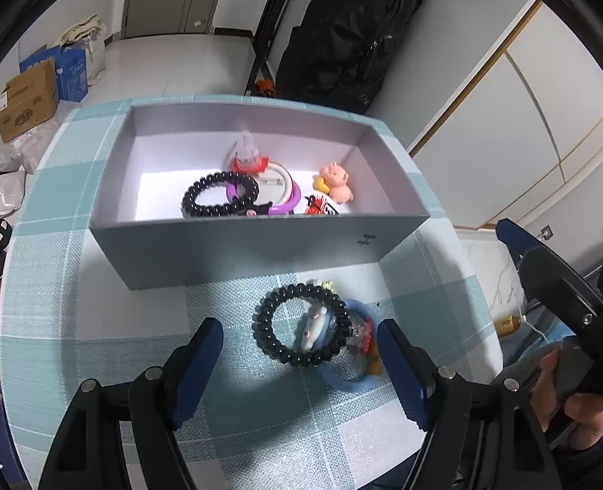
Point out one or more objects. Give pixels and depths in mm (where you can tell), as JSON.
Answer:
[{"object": "teal-and-white checked tablecloth", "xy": [98, 349], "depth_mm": 92}, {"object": "purple ring", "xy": [287, 199]}, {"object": "pale blue plastic ring", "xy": [352, 382]}, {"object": "open grey cardboard box", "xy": [259, 247], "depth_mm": 117}, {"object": "red-and-white badge", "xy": [320, 205], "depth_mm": 191}, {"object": "black beaded bracelet", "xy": [302, 324]}]

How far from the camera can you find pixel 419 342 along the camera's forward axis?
16.6cm

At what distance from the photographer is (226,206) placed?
0.463ft

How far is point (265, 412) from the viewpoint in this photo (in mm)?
110

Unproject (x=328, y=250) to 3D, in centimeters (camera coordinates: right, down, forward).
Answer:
(1.6, 0.3, 14.3)

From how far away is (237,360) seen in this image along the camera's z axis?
4.75 inches

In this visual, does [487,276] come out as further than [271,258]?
Yes

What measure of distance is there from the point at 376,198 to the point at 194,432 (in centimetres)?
19.8

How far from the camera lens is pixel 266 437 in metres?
0.102

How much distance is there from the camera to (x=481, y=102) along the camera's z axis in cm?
31.1

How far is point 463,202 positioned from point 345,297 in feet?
2.414

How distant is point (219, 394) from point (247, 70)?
1609 millimetres

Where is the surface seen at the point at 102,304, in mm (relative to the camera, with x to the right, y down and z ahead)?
(-114, 32, 105)

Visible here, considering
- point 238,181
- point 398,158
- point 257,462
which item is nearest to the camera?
point 257,462

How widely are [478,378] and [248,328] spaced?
0.720 ft

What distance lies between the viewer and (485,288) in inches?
38.84

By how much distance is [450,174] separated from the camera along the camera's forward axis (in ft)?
1.707

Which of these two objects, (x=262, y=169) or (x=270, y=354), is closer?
(x=270, y=354)
